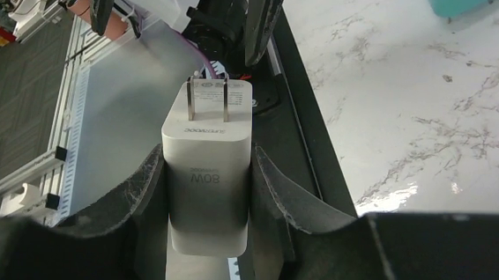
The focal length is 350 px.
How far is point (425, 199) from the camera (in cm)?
33.1
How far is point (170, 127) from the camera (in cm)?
12.1
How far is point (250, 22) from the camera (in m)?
0.15
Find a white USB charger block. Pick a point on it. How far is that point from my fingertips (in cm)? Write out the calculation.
Where the fingertips would meet: at (210, 152), depth ~ 14.9 cm
White USB charger block: at (208, 125), depth ~ 12.2 cm
Ahead = object depth - fingertip depth = 12.2 - 14.9 = -2.7 cm
Right of the fingertips ~ 0.0 cm
Down from the fingertips ~ -1.3 cm
Straight-line distance = sqrt(ahead**2 + right**2 + down**2) = sqrt((-2.7)**2 + 0.0**2 + (-1.3)**2) = 3.0 cm
